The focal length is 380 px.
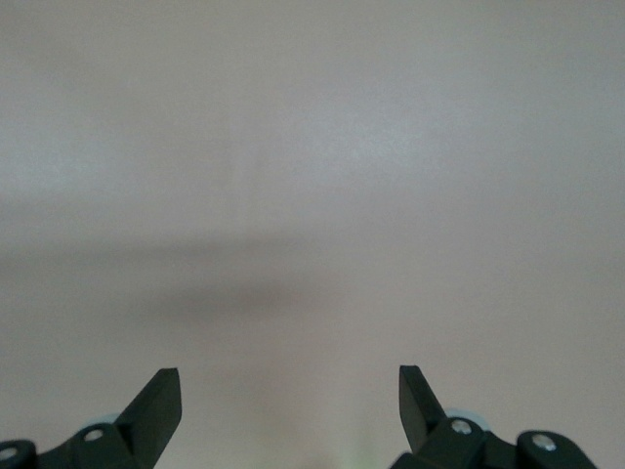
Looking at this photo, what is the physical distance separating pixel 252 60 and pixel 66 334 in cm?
56.7

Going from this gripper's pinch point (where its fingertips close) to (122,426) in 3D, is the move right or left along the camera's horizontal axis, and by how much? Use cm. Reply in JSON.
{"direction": "left", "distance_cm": 4.7}

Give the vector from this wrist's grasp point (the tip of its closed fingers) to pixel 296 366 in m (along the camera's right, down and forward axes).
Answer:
(-0.022, 0.171, 0.503)

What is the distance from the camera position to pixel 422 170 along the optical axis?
614mm

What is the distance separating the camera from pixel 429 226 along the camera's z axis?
0.628 m

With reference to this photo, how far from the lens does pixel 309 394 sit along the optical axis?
67.5 centimetres

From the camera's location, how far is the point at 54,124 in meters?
0.605

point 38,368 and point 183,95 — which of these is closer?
point 183,95

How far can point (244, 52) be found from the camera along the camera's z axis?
1.926 feet

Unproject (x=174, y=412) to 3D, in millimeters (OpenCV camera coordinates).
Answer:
(-54, 68, 145)

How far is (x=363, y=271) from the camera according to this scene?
2.100ft

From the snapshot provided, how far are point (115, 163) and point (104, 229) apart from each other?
111 millimetres

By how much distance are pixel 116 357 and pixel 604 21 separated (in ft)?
3.169

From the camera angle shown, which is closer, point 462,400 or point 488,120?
point 488,120

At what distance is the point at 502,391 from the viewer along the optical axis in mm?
672

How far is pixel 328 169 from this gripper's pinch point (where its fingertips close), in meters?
0.482

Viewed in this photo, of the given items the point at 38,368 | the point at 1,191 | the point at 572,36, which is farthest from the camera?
the point at 38,368

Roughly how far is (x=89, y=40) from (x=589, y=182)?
83.2 cm

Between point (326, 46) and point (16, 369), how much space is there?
772 mm

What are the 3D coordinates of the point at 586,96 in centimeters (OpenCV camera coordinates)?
(43.0, -22.1, 59.3)

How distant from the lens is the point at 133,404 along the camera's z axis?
0.402 feet

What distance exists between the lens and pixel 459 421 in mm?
104

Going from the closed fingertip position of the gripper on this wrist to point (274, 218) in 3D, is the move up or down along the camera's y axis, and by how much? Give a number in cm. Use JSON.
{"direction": "up", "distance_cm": 8.9}

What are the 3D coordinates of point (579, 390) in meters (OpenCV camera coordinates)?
(0.474, 0.277, 0.671)

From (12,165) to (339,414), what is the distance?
70.1 centimetres

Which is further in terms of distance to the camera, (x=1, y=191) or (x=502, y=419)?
(x=502, y=419)

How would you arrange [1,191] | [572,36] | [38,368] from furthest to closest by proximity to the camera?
1. [38,368]
2. [1,191]
3. [572,36]
